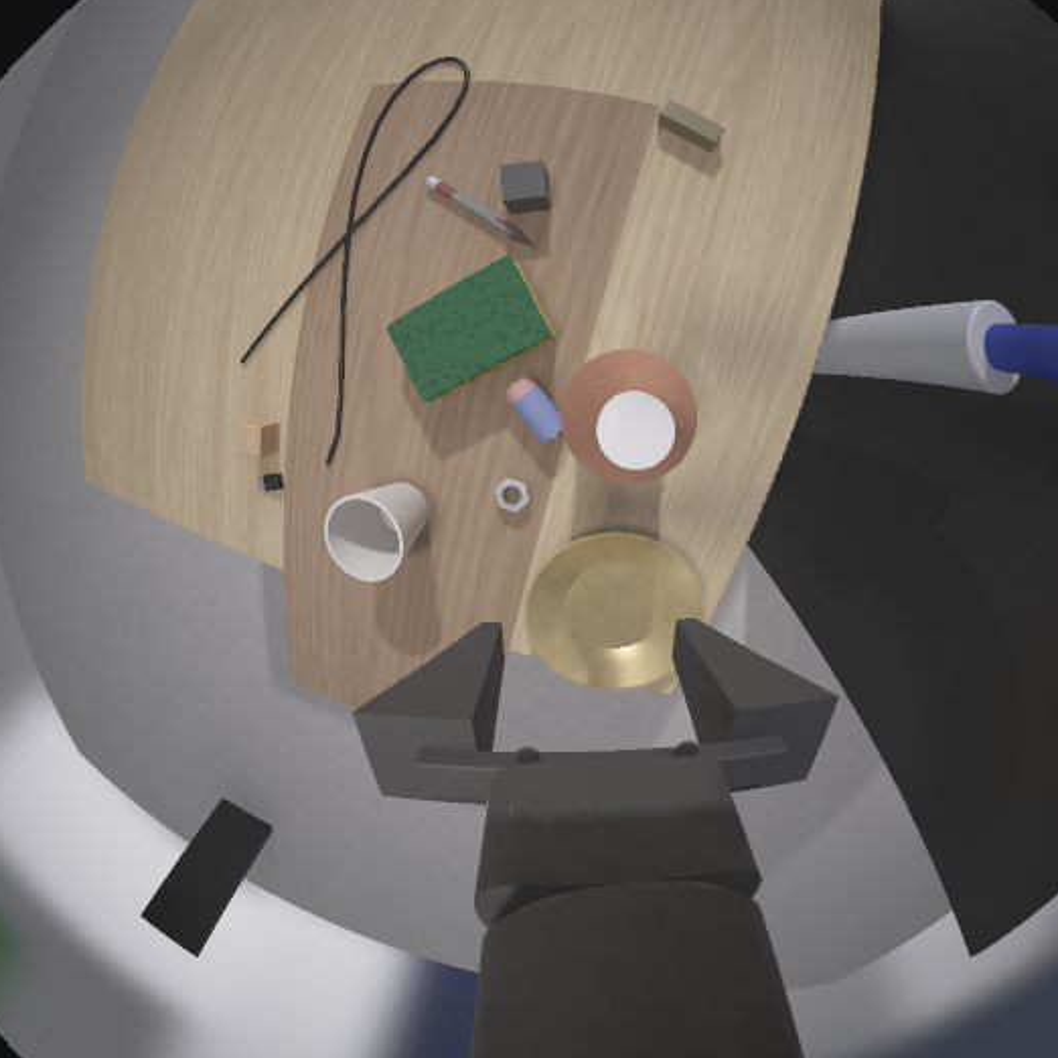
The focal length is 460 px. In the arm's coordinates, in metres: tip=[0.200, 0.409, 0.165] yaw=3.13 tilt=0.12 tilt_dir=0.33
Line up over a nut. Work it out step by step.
Nut: pixel (505, 499)
Spot straight below the gripper: (601, 479)
Error right in the picture ~ -0.079 m
Error up in the picture ~ -0.016 m
Picture right, in the arm's axes = (cos(yaw), sin(yaw)) = (cos(3.13), sin(3.13)) = (-1.000, 0.012)
Picture up, in the arm's axes = (-sin(yaw), cos(yaw)) = (-0.012, -1.000)
Move = error right * picture right + error up * picture up = -0.079 * (-1.000, 0.012) + (-0.016) * (-0.012, -1.000) = (0.079, 0.015) m
New position = tip + move = (0.200, 0.409) + (0.079, 0.015) = (0.279, 0.424) m
Distance to move = sqrt(0.079**2 + 0.015**2) = 0.080 m
Lined up before moving (within 0.02 m)? 0.080 >= 0.02, so no
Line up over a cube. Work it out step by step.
Cube: pixel (525, 187)
Spot straight below the gripper: (601, 479)
Error right in the picture ~ -0.053 m
Error up in the picture ~ 0.232 m
Picture right, in the arm's axes = (cos(yaw), sin(yaw)) = (cos(3.13), sin(3.13)) = (-1.000, 0.012)
Picture up, in the arm's axes = (-sin(yaw), cos(yaw)) = (-0.012, -1.000)
Move = error right * picture right + error up * picture up = -0.053 * (-1.000, 0.012) + 0.232 * (-0.012, -1.000) = (0.050, -0.233) m
New position = tip + move = (0.200, 0.409) + (0.050, -0.233) = (0.250, 0.176) m
Distance to move = sqrt(0.050**2 + (-0.233)**2) = 0.238 m
Lined up before moving (within 0.02 m)? 0.238 >= 0.02, so no
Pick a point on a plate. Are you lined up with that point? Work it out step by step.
Plate: pixel (611, 609)
Spot straight below the gripper: (601, 479)
Error right in the picture ~ 0.011 m
Error up in the picture ~ -0.117 m
Picture right, in the arm's axes = (cos(yaw), sin(yaw)) = (cos(3.13), sin(3.13)) = (-1.000, 0.012)
Picture up, in the arm's axes = (-sin(yaw), cos(yaw)) = (-0.012, -1.000)
Move = error right * picture right + error up * picture up = 0.011 * (-1.000, 0.012) + (-0.117) * (-0.012, -1.000) = (-0.010, 0.117) m
New position = tip + move = (0.200, 0.409) + (-0.010, 0.117) = (0.190, 0.526) m
Distance to move = sqrt((-0.010)**2 + 0.117**2) = 0.117 m
Lined up (within 0.02 m)? 0.117 >= 0.02, so no
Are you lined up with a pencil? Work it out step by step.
Pencil: pixel (477, 209)
Spot straight below the gripper: (601, 479)
Error right in the picture ~ -0.096 m
Error up in the picture ~ 0.226 m
Picture right, in the arm's axes = (cos(yaw), sin(yaw)) = (cos(3.13), sin(3.13)) = (-1.000, 0.012)
Picture up, in the arm's axes = (-sin(yaw), cos(yaw)) = (-0.012, -1.000)
Move = error right * picture right + error up * picture up = -0.096 * (-1.000, 0.012) + 0.226 * (-0.012, -1.000) = (0.093, -0.227) m
New position = tip + move = (0.200, 0.409) + (0.093, -0.227) = (0.293, 0.182) m
Distance to move = sqrt(0.093**2 + (-0.227)**2) = 0.245 m
Lined up (within 0.02 m)? 0.245 >= 0.02, so no
